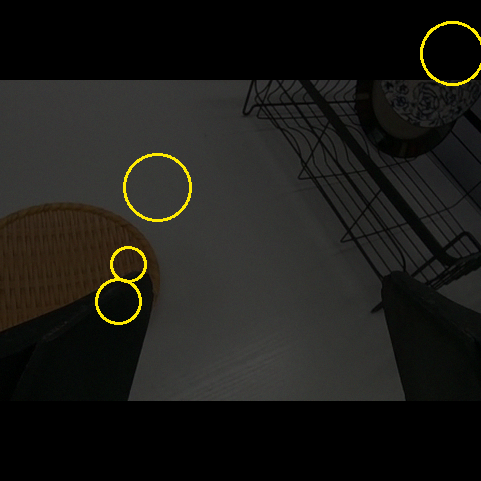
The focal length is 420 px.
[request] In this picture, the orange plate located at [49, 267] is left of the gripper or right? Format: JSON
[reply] {"estimate": "left"}
